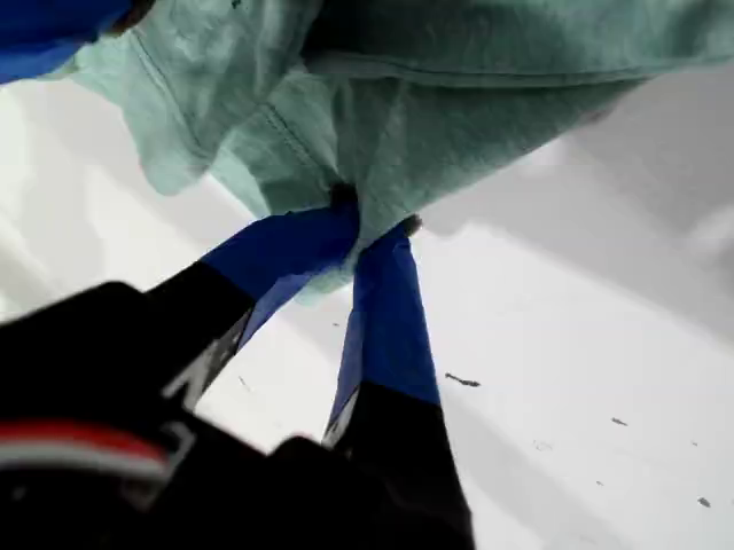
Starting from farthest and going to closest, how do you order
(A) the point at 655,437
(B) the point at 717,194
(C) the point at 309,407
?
(C) the point at 309,407
(A) the point at 655,437
(B) the point at 717,194

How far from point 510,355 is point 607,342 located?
1.33 inches

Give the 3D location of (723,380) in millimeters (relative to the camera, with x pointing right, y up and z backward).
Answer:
(102, -30, -162)

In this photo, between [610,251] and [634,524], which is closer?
[610,251]

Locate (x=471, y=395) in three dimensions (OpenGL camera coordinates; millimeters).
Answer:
(42, -47, -218)

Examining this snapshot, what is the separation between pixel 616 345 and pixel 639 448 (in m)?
0.044

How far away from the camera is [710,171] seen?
13.1cm

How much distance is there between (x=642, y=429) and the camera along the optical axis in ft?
0.609

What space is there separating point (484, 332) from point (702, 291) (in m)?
0.068

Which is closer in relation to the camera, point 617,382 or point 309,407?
point 617,382

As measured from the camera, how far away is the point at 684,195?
13.7 cm

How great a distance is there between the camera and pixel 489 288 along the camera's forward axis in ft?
0.601

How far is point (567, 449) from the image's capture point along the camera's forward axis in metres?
0.210

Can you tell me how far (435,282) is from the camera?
19.3cm

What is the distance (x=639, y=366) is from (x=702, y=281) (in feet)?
0.118

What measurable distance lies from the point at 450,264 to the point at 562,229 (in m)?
0.039

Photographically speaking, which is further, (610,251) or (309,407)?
(309,407)

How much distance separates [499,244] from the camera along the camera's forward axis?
0.561 ft

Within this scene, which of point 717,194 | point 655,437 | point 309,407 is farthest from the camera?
point 309,407

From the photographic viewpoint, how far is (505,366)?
201 mm

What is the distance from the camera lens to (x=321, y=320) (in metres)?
0.236

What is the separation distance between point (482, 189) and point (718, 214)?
0.058 metres

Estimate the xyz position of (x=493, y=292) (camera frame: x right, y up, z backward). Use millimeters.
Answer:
(43, -6, -184)
